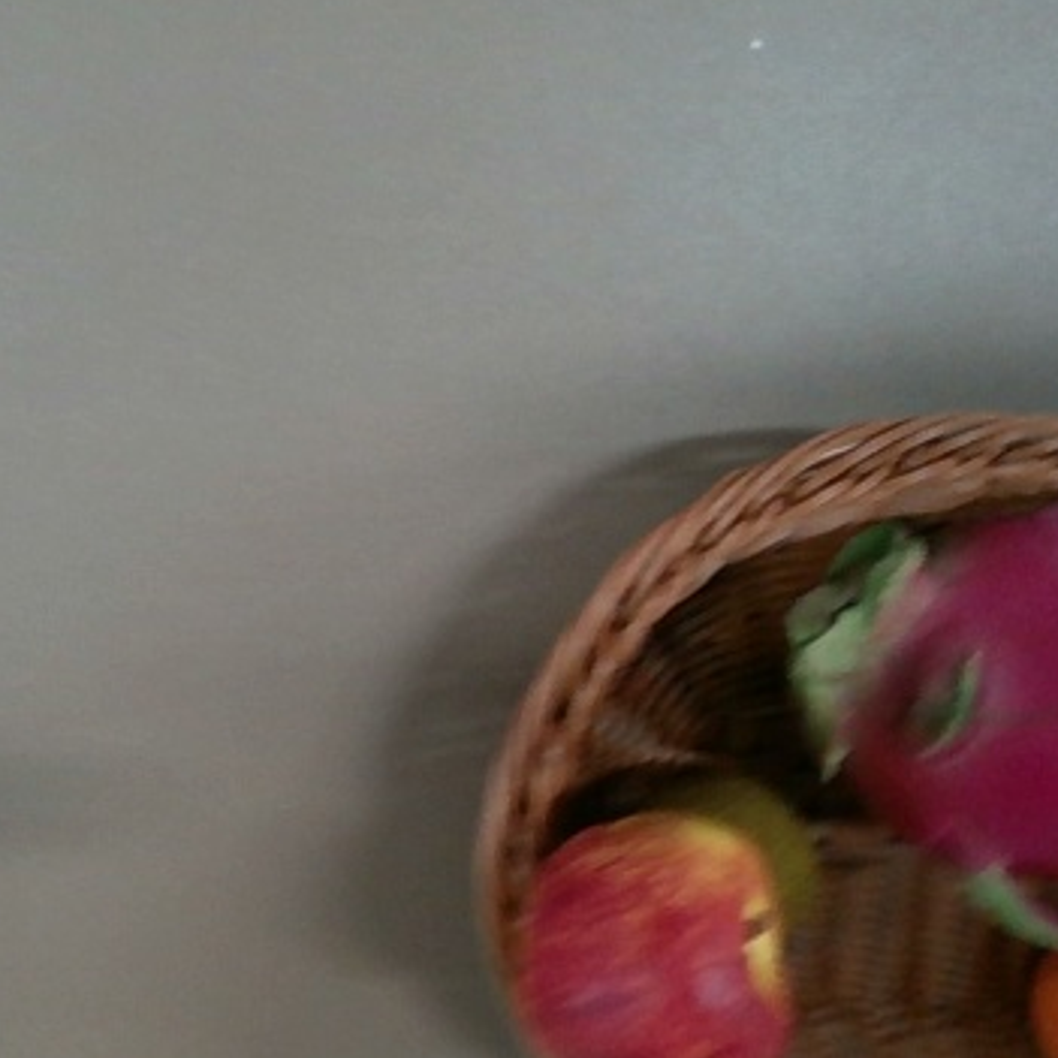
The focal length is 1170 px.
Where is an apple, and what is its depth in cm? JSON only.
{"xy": [652, 923], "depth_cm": 27.1}
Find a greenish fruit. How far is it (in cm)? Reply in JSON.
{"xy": [691, 788], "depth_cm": 33.8}
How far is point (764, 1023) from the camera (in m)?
0.273
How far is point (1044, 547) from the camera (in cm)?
28.6
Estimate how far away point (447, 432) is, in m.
0.350
